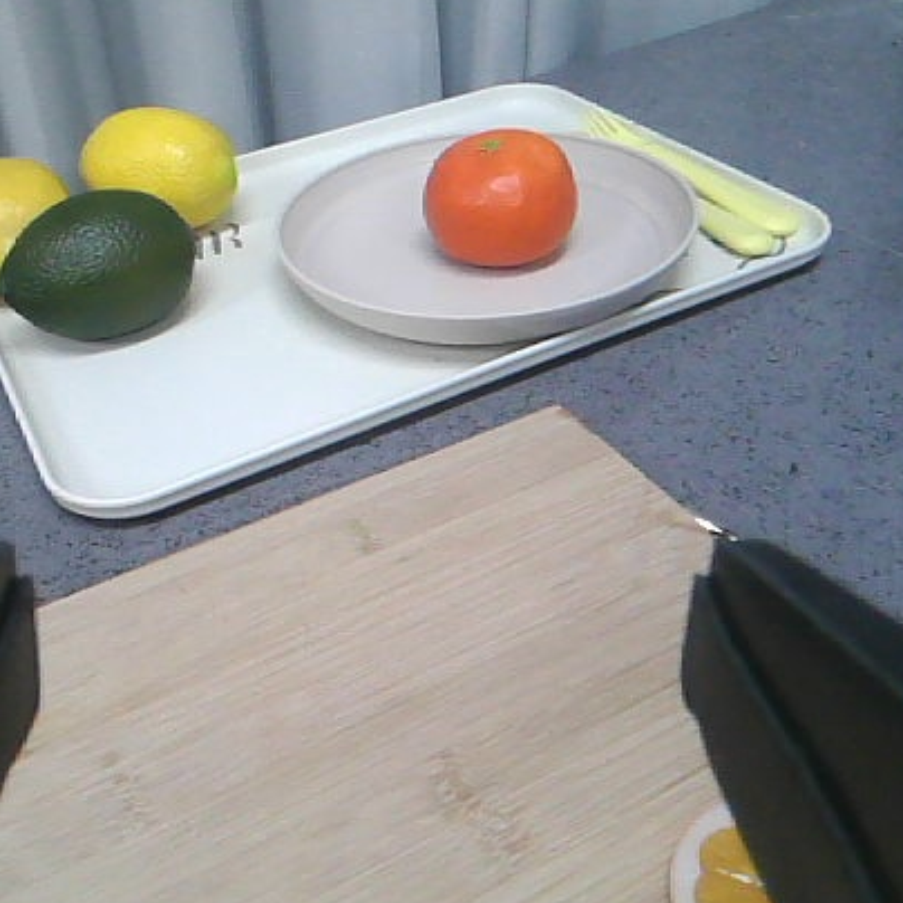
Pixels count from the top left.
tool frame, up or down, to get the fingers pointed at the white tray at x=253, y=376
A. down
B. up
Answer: A
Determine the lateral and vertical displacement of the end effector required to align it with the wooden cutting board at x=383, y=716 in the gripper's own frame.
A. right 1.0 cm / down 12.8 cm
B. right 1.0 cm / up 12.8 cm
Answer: A
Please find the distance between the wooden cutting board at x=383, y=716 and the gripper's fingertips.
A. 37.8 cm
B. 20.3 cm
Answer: B
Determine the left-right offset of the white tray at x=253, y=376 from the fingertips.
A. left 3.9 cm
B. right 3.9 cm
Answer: A
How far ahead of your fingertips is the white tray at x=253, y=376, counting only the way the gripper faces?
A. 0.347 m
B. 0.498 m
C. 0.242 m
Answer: A
